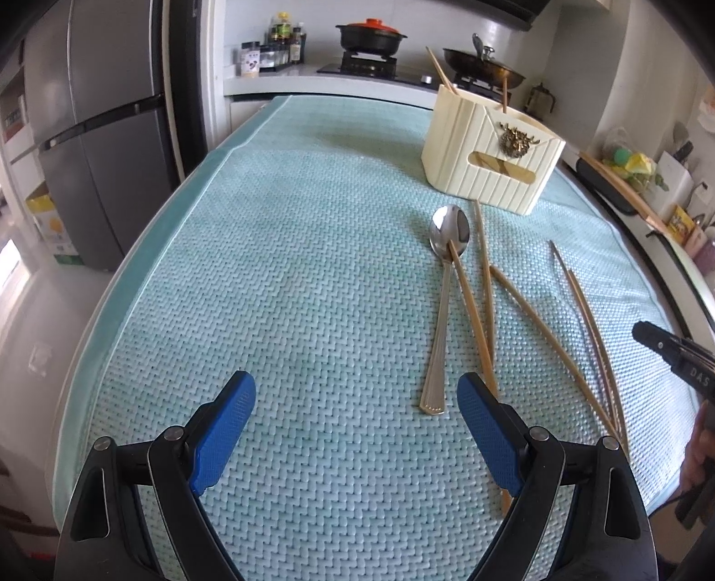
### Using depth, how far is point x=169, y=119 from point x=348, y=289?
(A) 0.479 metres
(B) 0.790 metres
B

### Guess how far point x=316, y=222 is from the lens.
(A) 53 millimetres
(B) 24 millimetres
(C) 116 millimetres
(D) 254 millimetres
D

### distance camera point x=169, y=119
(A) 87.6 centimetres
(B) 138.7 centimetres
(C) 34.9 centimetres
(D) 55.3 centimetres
D

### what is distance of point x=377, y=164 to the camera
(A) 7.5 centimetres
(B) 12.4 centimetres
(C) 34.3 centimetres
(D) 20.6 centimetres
C

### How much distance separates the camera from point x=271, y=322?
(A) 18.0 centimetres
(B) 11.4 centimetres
A

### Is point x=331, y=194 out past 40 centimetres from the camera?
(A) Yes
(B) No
B

